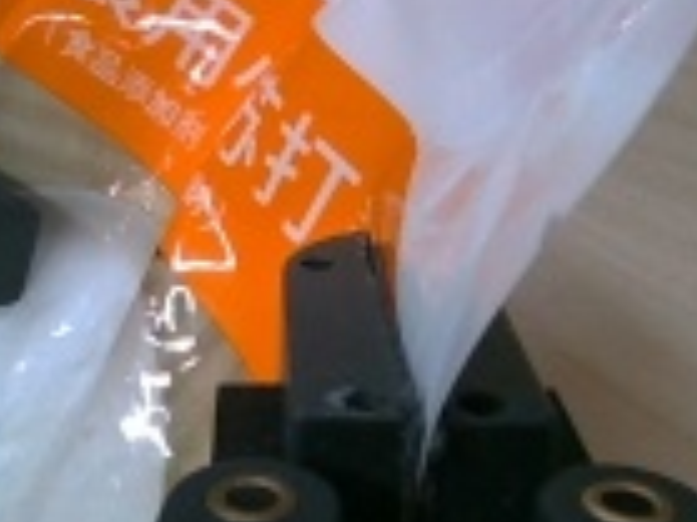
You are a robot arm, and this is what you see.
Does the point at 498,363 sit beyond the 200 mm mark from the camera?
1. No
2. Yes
1. No

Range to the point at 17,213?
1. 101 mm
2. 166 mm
2. 166 mm

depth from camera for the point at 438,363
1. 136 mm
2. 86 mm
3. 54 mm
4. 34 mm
2. 86 mm

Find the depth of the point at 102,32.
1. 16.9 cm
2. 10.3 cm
1. 16.9 cm

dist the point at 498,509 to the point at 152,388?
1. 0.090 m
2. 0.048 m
1. 0.090 m

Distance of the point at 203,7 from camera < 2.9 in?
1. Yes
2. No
2. No

